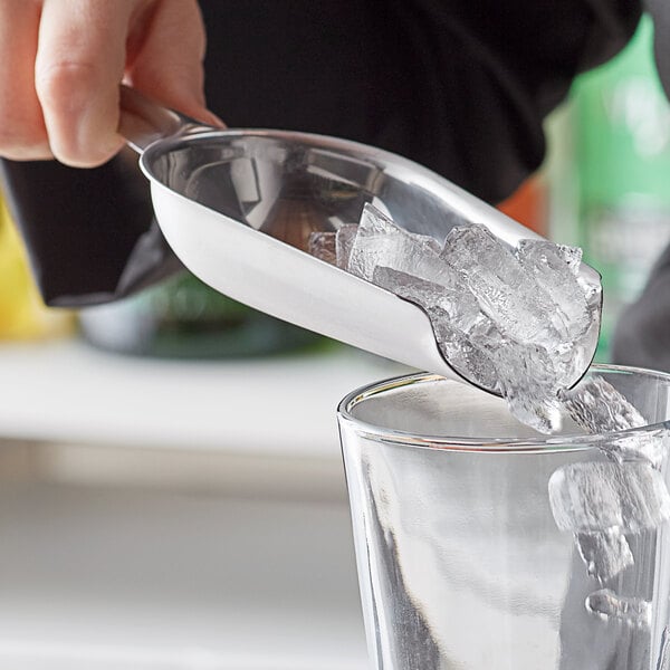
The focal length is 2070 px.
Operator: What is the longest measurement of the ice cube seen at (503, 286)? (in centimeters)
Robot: 3.5
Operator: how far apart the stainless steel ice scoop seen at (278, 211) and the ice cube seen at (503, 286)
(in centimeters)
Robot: 8.9
